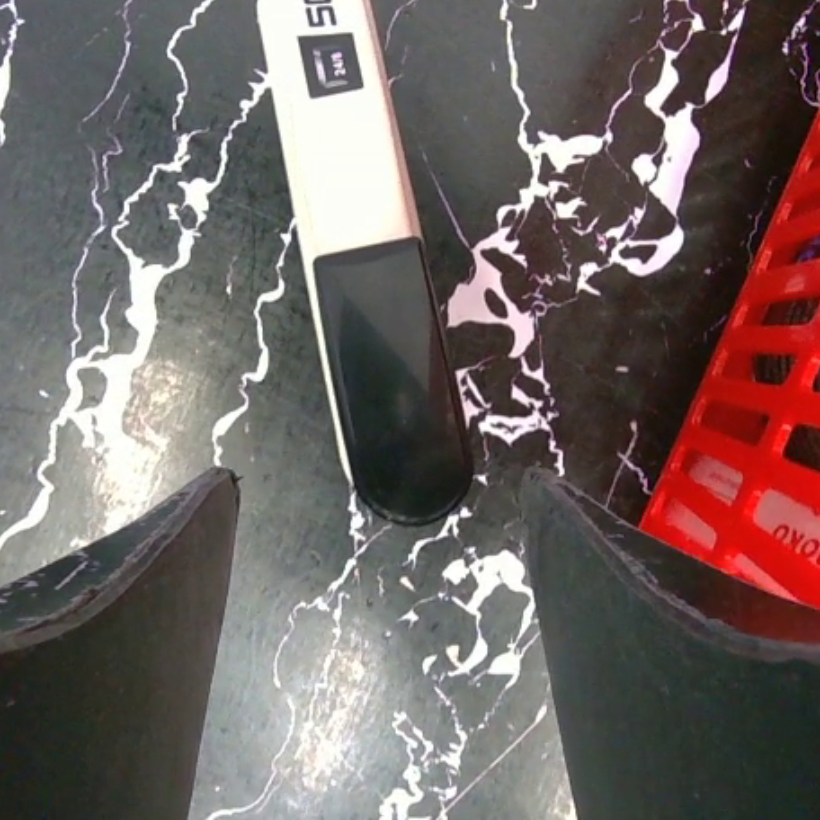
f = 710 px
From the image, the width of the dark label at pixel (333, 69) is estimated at thirteen millimetres.
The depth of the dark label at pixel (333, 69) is one hundred sixty-five millimetres.
